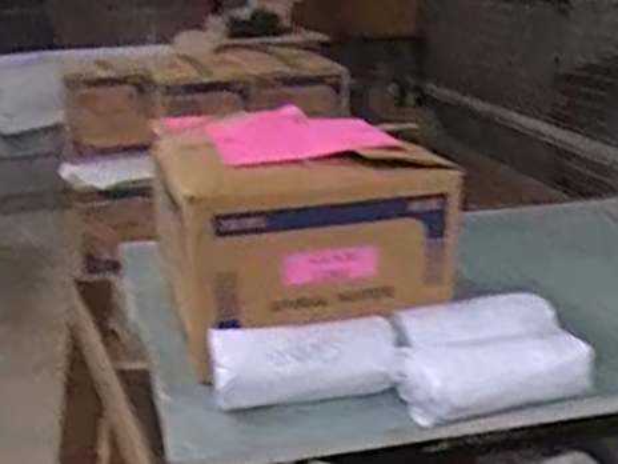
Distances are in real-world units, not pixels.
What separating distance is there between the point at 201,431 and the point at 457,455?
614 millimetres

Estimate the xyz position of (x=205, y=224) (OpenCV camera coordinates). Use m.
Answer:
(-0.161, -0.011, 1.330)

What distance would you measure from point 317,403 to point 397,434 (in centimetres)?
13.7

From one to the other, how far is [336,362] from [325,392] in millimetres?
49

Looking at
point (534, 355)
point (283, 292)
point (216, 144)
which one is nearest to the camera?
point (534, 355)

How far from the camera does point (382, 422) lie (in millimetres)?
1244

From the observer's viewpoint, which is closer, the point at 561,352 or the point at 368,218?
the point at 561,352

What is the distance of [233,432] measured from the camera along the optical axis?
128.5 centimetres

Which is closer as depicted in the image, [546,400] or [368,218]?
[546,400]

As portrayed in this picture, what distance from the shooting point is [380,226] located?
1402 millimetres

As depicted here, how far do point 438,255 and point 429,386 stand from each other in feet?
0.846

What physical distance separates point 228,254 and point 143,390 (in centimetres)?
34.8

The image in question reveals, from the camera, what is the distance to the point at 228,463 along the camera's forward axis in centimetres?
120.2

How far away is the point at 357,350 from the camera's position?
1.304m

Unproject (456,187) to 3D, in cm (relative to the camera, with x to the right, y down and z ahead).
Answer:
(23.9, -7.3, 139.2)

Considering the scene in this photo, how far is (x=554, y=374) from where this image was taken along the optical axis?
4.054 feet

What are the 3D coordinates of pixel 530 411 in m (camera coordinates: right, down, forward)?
(0.326, 0.263, 1.260)

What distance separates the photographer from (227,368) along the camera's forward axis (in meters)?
1.274

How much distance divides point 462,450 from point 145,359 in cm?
63.7

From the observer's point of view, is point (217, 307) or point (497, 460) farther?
point (497, 460)

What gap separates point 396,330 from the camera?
1314 mm

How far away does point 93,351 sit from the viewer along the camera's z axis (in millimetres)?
1761

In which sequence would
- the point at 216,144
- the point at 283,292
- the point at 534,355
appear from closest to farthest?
the point at 534,355
the point at 283,292
the point at 216,144
